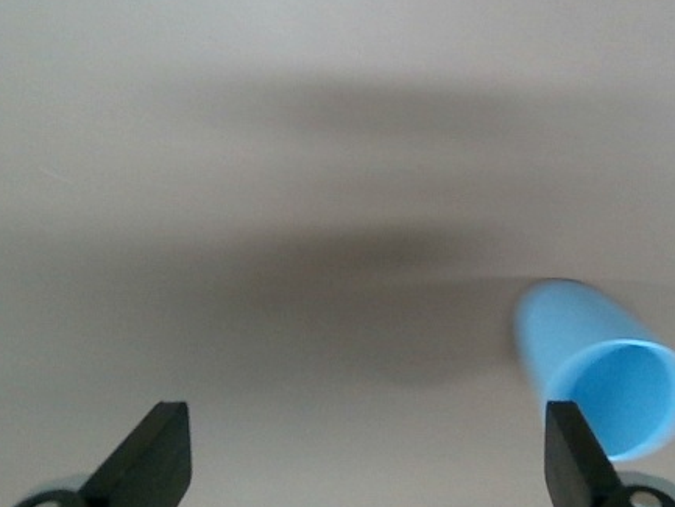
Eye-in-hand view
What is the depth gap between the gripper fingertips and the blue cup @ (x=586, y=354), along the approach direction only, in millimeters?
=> 151 millimeters
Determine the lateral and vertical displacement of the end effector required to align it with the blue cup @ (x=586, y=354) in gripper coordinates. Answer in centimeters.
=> 10.5 centimeters to the right / 4.0 centimeters down
